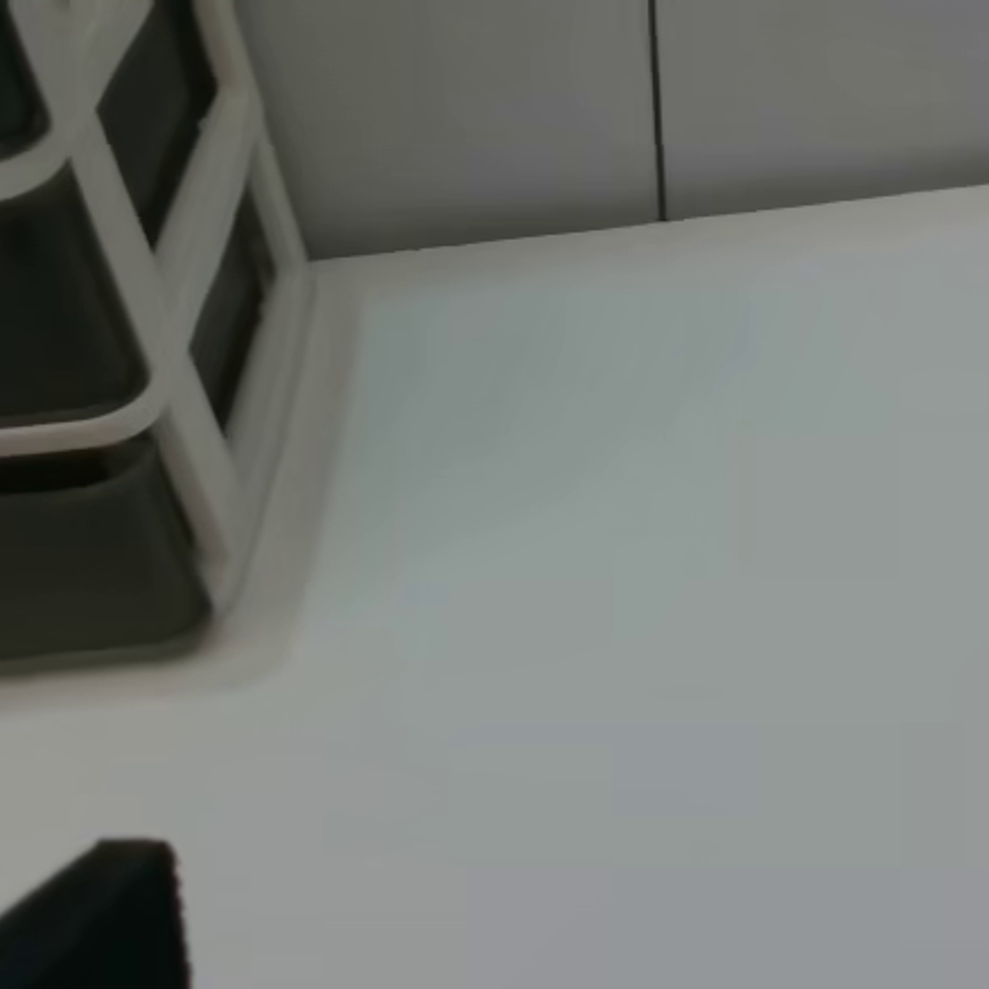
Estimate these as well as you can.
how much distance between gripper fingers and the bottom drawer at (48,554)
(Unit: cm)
40.7
